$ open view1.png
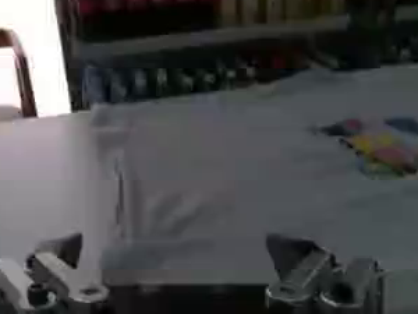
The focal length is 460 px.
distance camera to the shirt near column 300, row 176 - 48.2 cm.
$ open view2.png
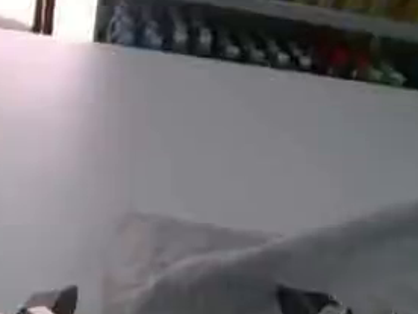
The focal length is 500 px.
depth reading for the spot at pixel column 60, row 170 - 33.9 cm.
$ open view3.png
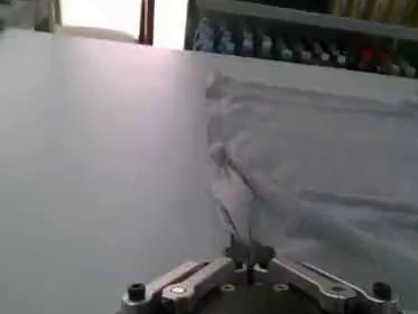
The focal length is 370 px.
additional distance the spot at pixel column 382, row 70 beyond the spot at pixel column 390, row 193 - 103.8 cm.
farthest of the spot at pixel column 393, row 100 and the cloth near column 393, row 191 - The spot at pixel column 393, row 100.
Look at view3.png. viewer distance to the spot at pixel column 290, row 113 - 45.3 cm.
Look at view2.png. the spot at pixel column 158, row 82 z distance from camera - 51.3 cm.
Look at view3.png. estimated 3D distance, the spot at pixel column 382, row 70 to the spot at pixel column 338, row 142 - 113.8 cm.
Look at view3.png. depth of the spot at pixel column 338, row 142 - 41.1 cm.
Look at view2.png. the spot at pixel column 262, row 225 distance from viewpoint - 34.1 cm.
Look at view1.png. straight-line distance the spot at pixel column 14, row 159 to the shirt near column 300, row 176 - 32.8 cm.
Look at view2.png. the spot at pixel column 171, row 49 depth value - 132.7 cm.
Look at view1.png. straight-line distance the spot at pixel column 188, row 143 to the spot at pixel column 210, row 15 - 95.6 cm.
